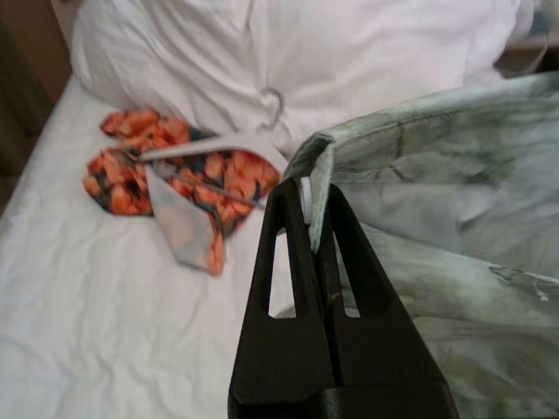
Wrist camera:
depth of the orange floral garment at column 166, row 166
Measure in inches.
33.2
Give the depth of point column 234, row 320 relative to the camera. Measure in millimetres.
642
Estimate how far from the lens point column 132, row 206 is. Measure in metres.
0.784
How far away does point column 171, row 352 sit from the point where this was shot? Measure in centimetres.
60.7
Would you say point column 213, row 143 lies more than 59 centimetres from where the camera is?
Yes
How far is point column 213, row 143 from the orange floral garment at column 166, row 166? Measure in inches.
4.3
